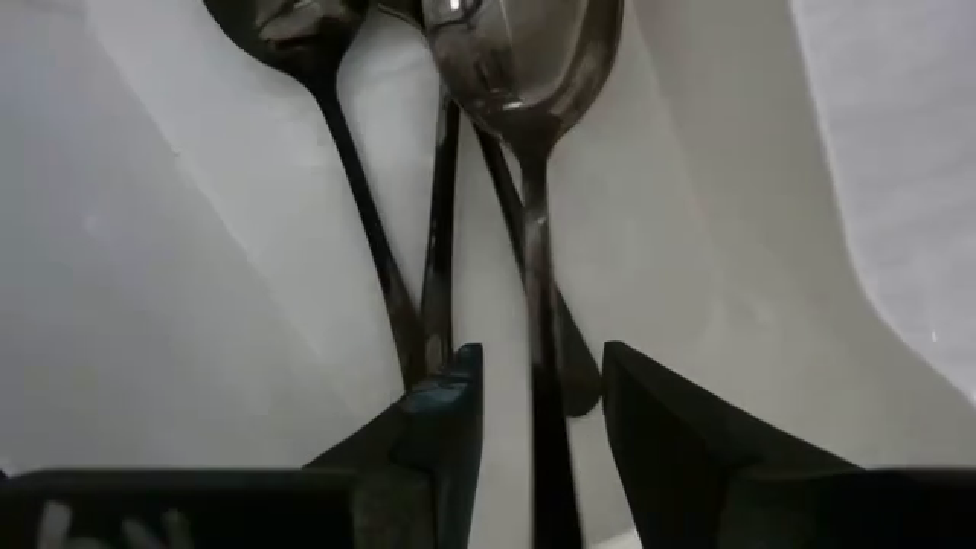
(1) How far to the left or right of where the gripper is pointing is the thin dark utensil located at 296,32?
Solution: left by 0.057 metres
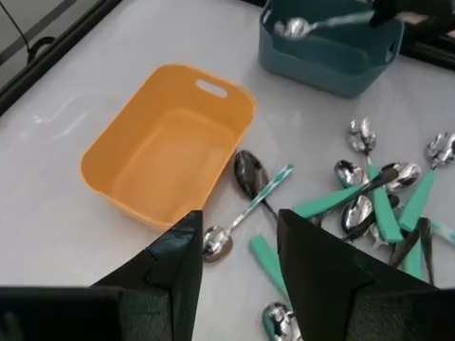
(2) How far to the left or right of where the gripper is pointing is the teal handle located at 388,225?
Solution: right by 0.203 metres
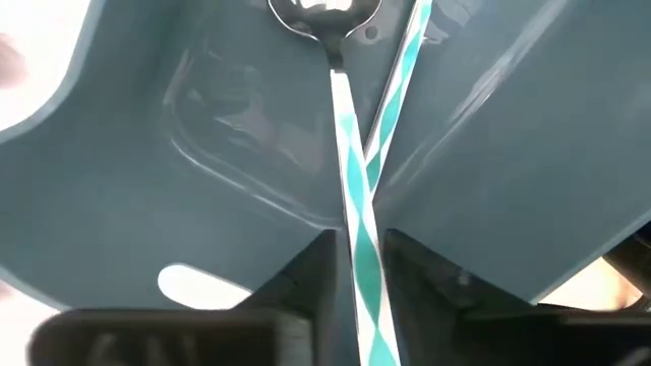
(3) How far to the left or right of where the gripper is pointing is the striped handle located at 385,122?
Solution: right by 0.015 metres
